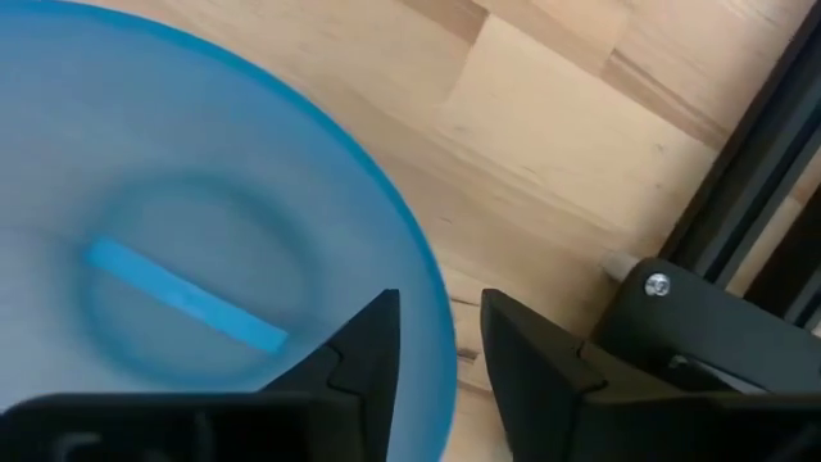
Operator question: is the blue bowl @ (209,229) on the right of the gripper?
no

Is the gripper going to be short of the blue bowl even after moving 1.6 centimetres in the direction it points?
yes

